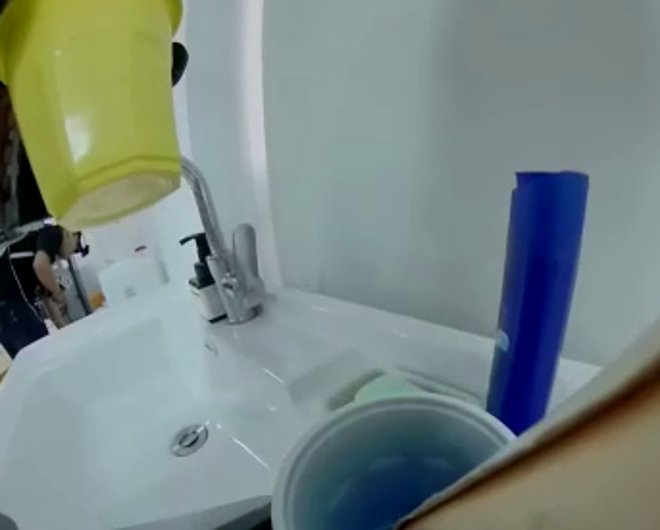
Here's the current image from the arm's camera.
What is the distance between the camera and the point at (285, 280)? Answer: 73.1 centimeters
Who's farther from the camera here, the point at (224, 525) or the point at (166, 434)? Answer: The point at (166, 434)
At what distance from the camera does the point at (195, 184) appear? Answer: 40.6 centimeters
Report the point-to-point distance between the point at (418, 193) and the point at (224, 525). Answer: 41.4 centimeters
I wonder if the point at (418, 193) is further away from the camera than the point at (639, 326). (yes/no) Answer: Yes
What's the camera's distance to the point at (189, 494)? Answer: 30.8 centimeters
What is the true 3D distance from the point at (189, 494) to the point at (285, 280)? Answer: 50.0 centimeters
